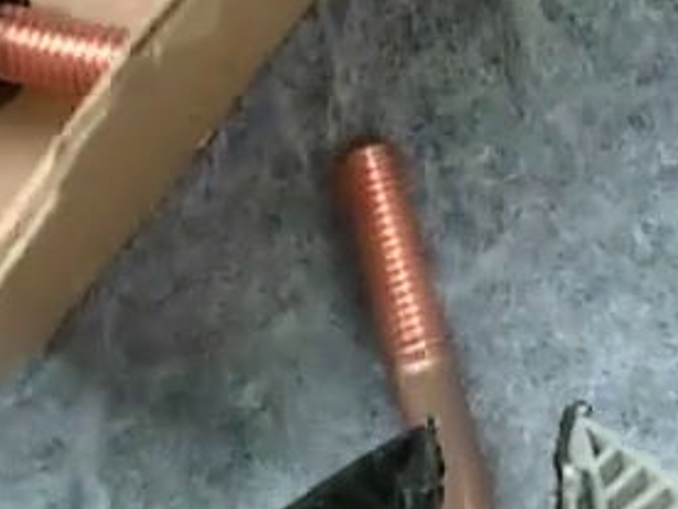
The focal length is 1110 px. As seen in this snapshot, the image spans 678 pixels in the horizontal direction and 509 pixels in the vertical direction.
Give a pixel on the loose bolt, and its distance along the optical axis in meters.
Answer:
(418, 343), 0.153 meters

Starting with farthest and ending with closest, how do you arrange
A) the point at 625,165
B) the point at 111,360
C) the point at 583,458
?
the point at 111,360 > the point at 625,165 > the point at 583,458

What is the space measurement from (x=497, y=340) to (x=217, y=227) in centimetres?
4.4

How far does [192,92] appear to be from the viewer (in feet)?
0.439

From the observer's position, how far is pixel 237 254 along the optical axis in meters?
0.164

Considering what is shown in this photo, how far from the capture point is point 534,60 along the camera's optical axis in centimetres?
15.1

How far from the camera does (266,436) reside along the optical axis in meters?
0.166

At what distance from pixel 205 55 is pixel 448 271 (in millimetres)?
49

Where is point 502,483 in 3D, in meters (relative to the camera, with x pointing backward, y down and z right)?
(-0.158, 0.033, 0.023)

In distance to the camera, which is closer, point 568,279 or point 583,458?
point 583,458

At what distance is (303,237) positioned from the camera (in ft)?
0.529

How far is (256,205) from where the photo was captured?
0.162m

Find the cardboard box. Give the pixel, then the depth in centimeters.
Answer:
[87,173], 12.2 centimeters

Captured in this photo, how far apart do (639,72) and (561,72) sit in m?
0.011

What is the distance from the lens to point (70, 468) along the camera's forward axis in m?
0.174

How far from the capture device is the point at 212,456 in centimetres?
16.8

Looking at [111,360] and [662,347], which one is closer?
[662,347]

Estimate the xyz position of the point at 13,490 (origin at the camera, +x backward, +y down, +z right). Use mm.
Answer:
(-177, 36, -49)
